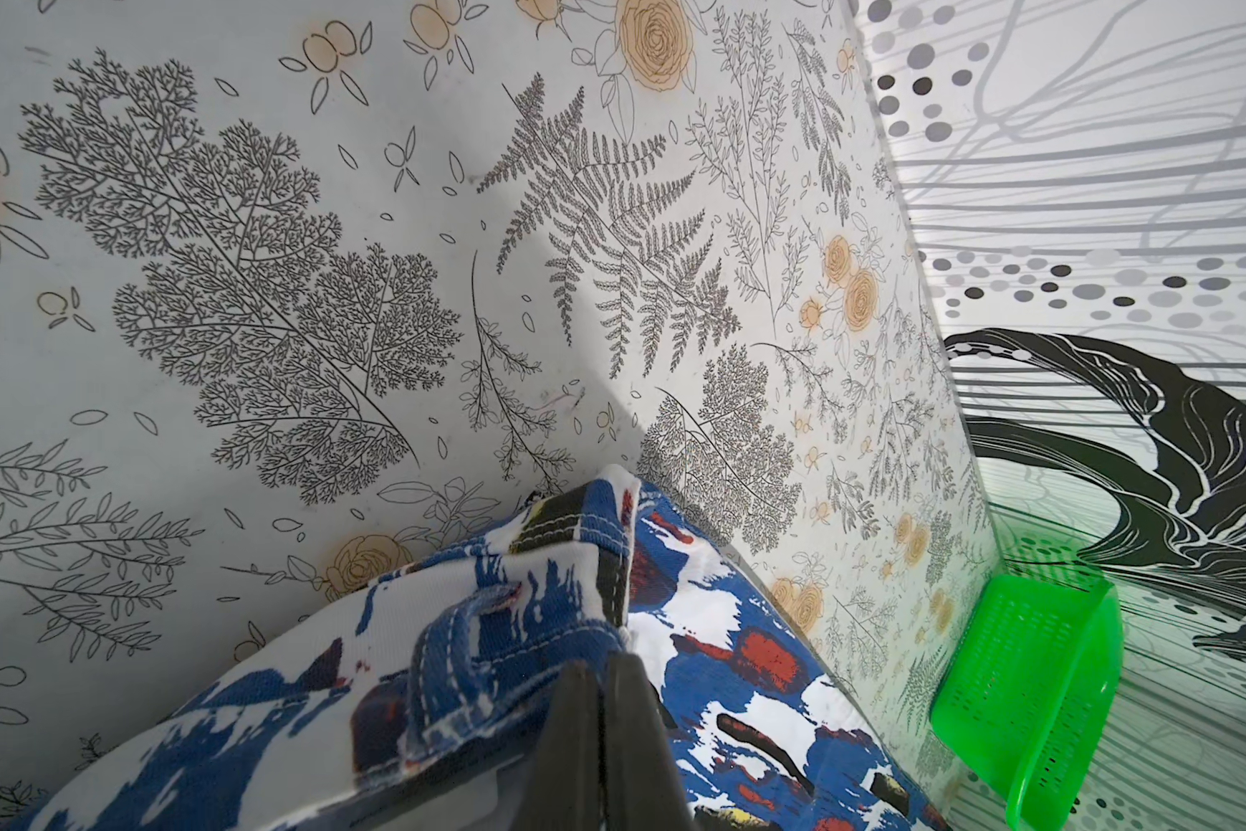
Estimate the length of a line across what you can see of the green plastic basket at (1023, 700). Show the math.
Real size ≈ 22.2 cm
Edge pixels: (991, 785), (1069, 587)
Apparent size = √((1069 - 991)² + (785 - 587)²) = 213 px
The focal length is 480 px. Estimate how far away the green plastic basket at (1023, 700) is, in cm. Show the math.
Distance = focal length · real size / apparent size = 480 · 22.2 / 213 = 50.0 cm
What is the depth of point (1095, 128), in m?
0.268
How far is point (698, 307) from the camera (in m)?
0.260
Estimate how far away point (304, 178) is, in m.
0.155
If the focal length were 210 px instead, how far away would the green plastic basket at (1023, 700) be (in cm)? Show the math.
Distance = focal length · real size / apparent size = 210 · 22.2 / 213 = 21.9 cm
